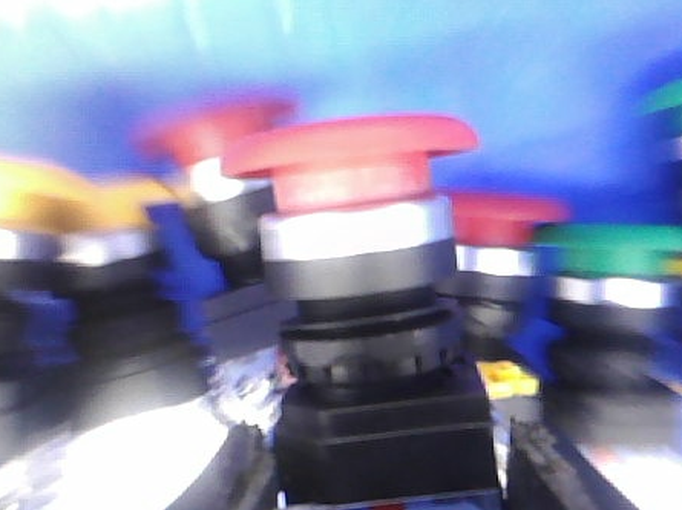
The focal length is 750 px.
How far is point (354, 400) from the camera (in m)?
0.11
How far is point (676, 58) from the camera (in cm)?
18.5
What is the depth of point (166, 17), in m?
0.18
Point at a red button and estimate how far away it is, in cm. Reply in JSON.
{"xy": [347, 163], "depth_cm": 10.4}
